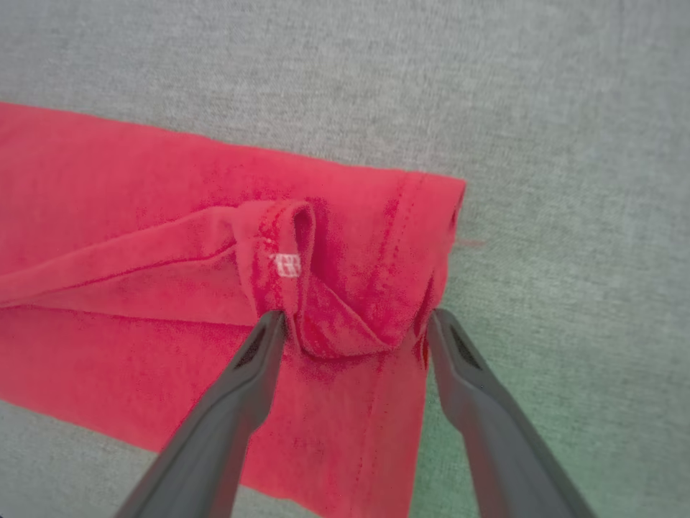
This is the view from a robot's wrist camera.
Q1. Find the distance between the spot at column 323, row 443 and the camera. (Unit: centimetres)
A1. The camera is 11.9 centimetres from the spot at column 323, row 443.

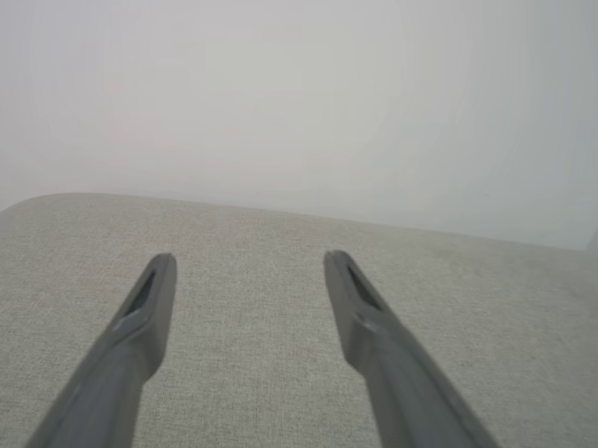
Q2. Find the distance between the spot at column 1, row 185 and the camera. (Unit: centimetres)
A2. The camera is 64.8 centimetres from the spot at column 1, row 185.

